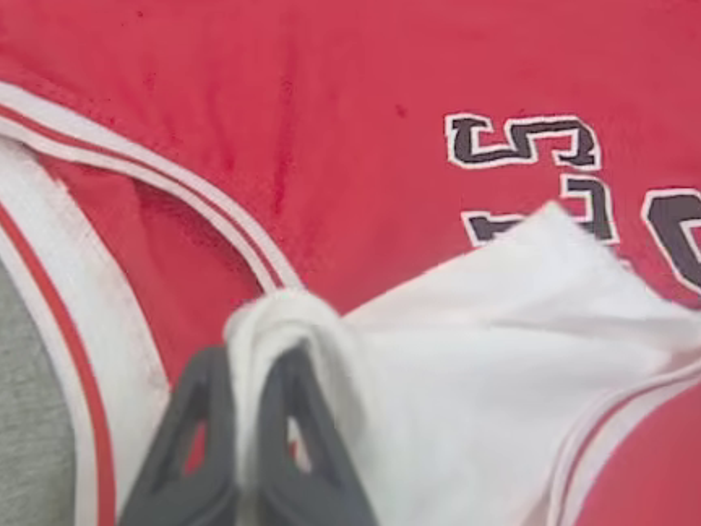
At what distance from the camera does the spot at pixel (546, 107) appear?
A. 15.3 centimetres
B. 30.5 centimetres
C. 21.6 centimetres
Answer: B.
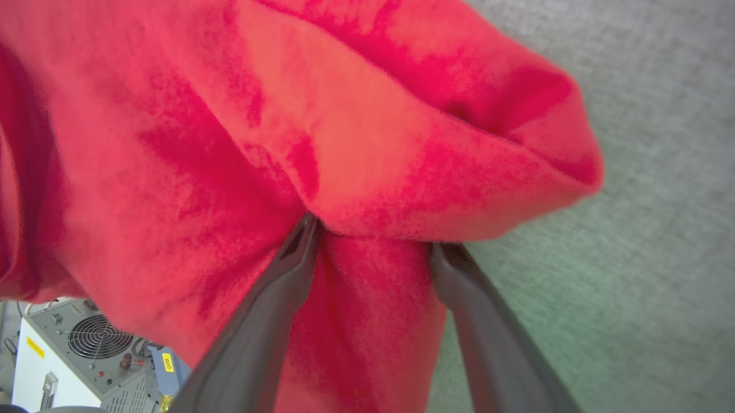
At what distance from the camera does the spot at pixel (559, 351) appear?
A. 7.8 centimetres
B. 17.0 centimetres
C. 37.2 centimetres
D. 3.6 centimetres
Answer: A.
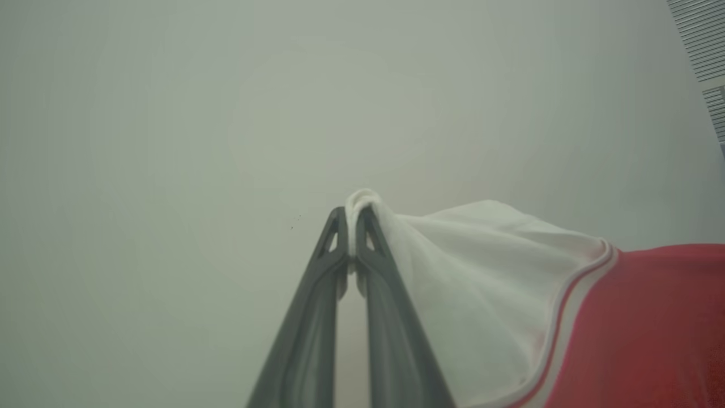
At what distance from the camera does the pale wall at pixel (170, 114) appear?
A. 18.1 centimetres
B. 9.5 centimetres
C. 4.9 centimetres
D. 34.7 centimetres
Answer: D.
